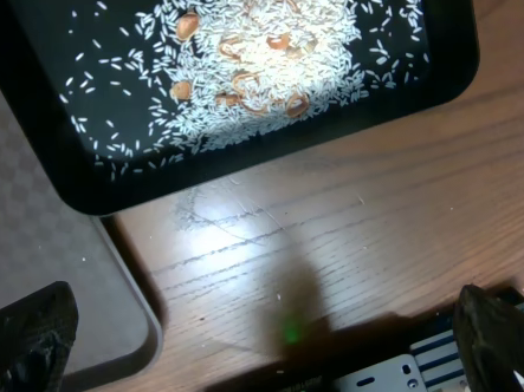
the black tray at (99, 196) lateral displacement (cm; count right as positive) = -11.3
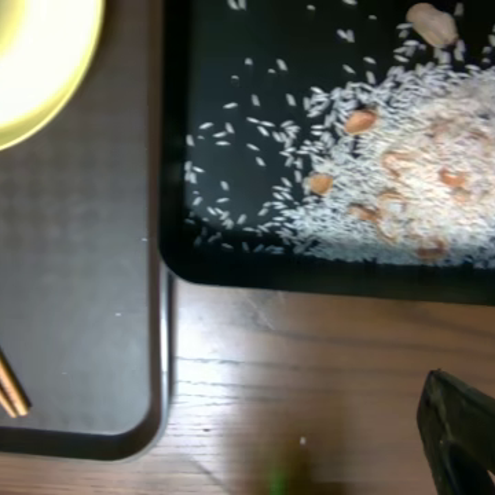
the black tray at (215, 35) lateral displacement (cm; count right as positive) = 0.9
